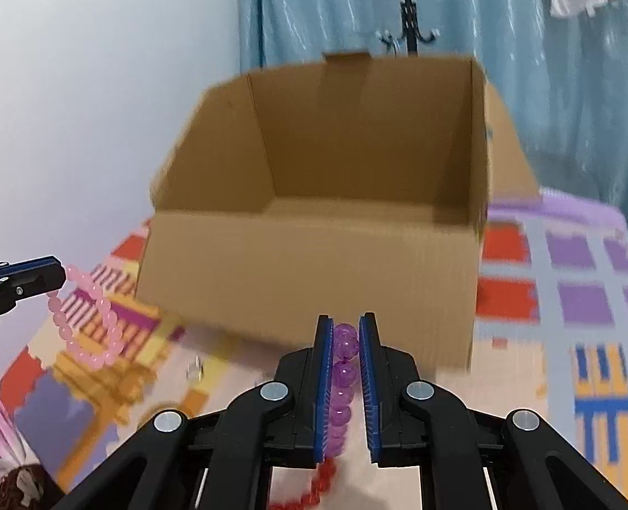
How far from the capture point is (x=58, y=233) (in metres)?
0.774

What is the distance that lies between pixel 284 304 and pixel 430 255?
0.108m

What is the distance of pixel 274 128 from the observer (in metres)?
0.474

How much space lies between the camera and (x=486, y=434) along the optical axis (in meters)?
0.060

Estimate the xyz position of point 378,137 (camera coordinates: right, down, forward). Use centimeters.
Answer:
(8.3, -15.4, 42.5)

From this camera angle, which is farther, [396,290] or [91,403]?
[91,403]

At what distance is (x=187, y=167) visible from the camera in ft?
1.193

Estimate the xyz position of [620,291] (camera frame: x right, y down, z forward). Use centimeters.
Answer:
(33.8, 4.5, 26.4)

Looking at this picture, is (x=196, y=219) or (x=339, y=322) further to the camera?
(x=196, y=219)

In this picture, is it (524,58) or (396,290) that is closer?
(396,290)

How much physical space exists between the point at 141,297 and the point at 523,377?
35.7 centimetres

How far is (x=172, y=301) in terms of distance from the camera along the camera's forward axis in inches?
11.34

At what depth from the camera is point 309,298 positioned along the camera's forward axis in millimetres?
240

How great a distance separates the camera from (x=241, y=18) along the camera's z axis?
3.920 feet

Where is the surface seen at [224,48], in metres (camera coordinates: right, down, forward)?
(-0.399, -0.866, 1.224)

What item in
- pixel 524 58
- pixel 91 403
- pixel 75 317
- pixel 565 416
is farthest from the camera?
pixel 524 58

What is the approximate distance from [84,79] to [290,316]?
3.226 ft

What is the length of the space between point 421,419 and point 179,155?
0.363 m

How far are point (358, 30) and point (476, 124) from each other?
3.542ft

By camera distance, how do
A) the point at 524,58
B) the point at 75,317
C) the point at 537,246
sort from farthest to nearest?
the point at 524,58 > the point at 75,317 > the point at 537,246

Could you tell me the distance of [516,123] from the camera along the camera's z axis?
3.500 feet

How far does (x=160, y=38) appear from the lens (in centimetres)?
92.8

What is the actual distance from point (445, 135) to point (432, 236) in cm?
23.4
